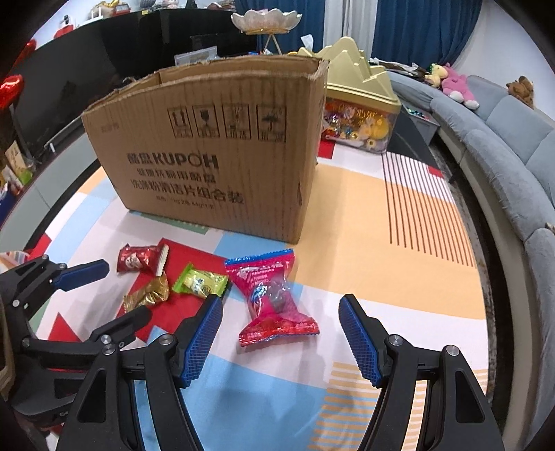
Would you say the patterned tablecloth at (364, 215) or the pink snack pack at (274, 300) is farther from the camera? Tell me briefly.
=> The patterned tablecloth, by depth.
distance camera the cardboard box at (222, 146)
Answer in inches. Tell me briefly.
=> I'd say 5.0 in.
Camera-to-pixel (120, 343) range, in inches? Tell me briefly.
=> About 3.7 in from the camera.
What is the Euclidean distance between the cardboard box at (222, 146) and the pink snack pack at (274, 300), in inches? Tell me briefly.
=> Around 4.3 in, point to point.
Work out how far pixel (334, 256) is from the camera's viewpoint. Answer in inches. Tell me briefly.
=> 7.8 in from the camera.
